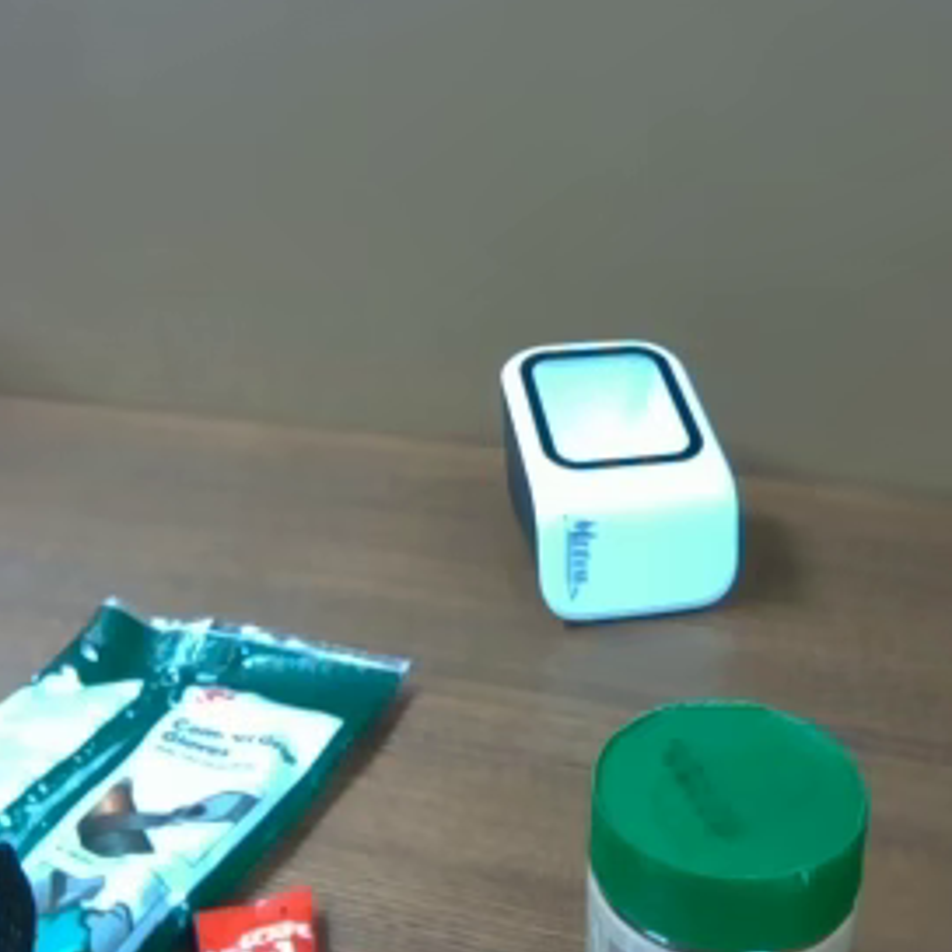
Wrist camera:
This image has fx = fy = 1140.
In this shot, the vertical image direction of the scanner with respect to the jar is up.
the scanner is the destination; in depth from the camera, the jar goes farther
